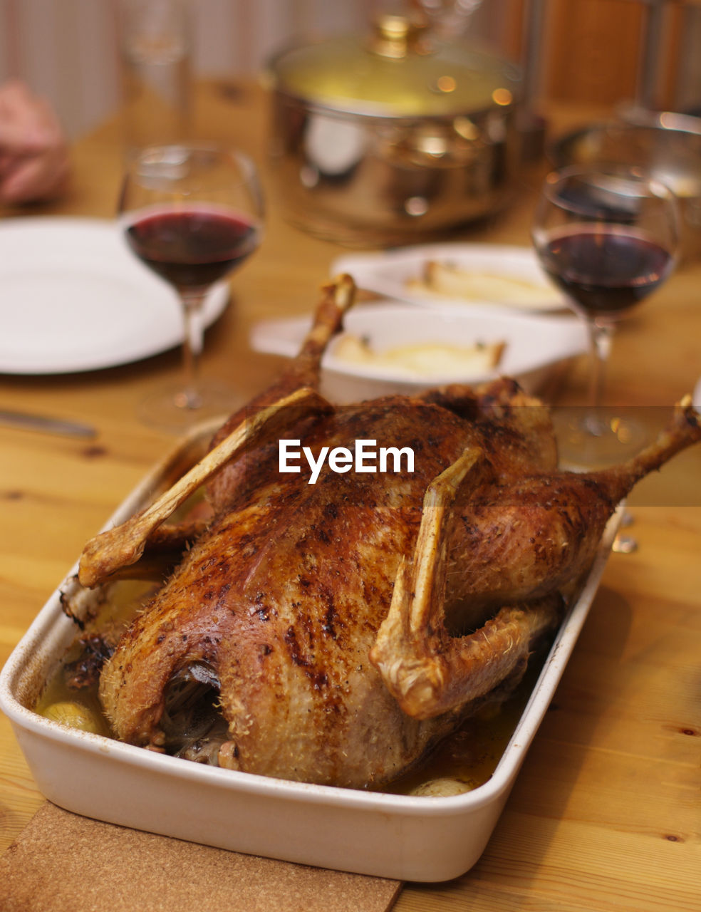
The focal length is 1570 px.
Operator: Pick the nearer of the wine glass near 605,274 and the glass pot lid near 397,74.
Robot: The wine glass is nearer.
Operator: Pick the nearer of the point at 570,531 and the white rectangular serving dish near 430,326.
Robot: The point at 570,531 is nearer.
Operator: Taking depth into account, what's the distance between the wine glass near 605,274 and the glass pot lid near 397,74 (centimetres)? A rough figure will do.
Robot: 37 centimetres or so.
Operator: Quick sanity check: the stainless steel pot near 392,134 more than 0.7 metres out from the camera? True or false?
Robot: true
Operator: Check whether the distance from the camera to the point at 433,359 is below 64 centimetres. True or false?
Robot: false
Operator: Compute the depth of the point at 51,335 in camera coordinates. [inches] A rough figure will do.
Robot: I'd estimate 51 inches.
